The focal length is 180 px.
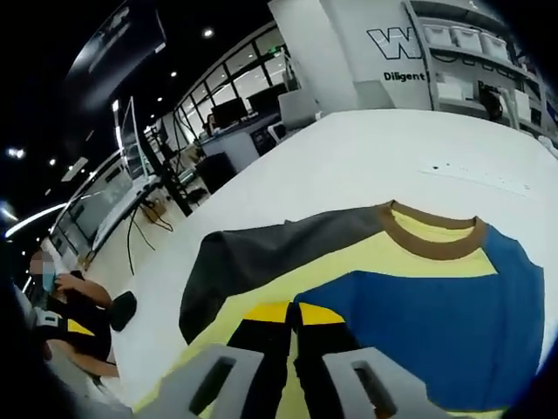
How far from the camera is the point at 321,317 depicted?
3.33 inches

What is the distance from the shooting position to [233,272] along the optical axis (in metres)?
0.195

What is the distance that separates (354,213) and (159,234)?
3.030 meters

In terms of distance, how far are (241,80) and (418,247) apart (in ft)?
14.015

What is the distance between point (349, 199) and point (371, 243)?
0.092 m

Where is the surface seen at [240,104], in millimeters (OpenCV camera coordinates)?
(-743, -1732, 2315)

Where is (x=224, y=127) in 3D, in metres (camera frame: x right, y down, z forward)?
(-0.928, -1.315, 2.276)

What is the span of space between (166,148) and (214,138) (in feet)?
2.787

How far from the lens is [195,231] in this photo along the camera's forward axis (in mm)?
337

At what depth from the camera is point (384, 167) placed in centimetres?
28.8

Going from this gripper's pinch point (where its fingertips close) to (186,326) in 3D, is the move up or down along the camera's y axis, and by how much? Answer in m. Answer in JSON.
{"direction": "down", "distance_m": 0.068}

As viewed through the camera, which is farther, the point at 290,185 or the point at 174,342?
the point at 290,185

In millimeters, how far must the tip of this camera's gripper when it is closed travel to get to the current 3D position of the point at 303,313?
40

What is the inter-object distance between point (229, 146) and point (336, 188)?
2.085m

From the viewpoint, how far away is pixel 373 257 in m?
0.166

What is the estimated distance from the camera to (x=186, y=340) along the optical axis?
0.484 ft

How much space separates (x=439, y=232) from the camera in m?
0.148

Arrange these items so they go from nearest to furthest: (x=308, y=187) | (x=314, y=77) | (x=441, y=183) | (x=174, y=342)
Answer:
(x=174, y=342)
(x=441, y=183)
(x=308, y=187)
(x=314, y=77)

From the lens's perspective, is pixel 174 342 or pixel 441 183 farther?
pixel 441 183

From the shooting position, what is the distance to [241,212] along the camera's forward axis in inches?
12.94

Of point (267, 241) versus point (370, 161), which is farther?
point (370, 161)

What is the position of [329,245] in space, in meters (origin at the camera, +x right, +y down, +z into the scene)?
(0.043, 0.029, 0.197)

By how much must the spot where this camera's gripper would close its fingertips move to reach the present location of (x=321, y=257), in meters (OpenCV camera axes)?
(0.022, -0.015, 0.061)

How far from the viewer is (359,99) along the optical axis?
1296 millimetres

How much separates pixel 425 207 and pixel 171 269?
40.3 centimetres

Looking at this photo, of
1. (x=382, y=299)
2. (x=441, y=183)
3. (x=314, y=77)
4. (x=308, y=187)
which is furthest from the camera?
(x=314, y=77)

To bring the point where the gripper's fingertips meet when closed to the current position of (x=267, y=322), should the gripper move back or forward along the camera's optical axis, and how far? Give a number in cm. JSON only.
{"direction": "back", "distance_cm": 4.7}
